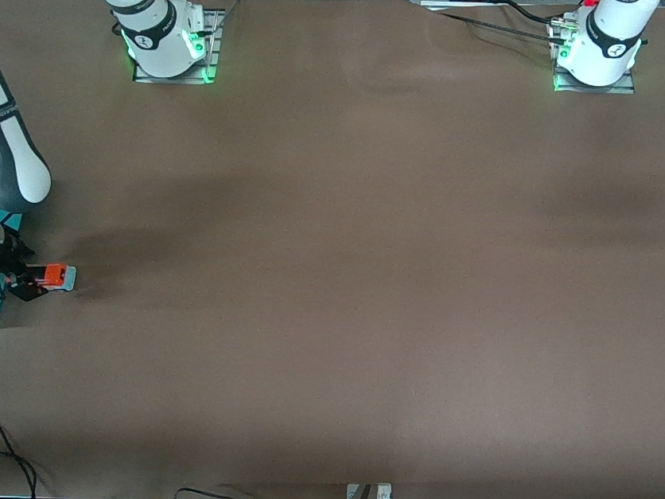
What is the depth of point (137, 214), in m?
1.144
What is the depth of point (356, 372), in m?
1.030
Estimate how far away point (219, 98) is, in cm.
122.9
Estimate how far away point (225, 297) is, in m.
1.080
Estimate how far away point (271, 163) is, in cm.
118.4
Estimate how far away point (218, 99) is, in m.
1.228
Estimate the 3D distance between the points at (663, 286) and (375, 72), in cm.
80.6
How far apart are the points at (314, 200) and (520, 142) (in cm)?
49.0
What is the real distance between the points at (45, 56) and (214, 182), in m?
0.567
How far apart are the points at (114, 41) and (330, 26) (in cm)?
53.2
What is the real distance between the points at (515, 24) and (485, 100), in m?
0.238
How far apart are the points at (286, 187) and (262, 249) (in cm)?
15.5
